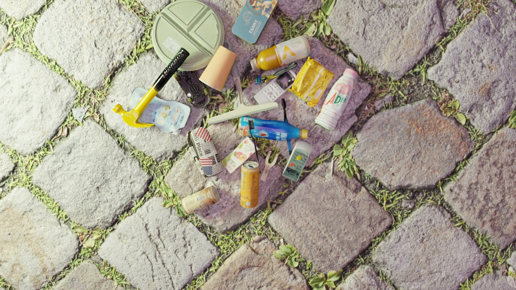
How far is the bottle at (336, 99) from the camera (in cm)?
116.7
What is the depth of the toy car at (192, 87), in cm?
117.5
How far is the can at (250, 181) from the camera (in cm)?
119.0
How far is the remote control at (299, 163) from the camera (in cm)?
121.1
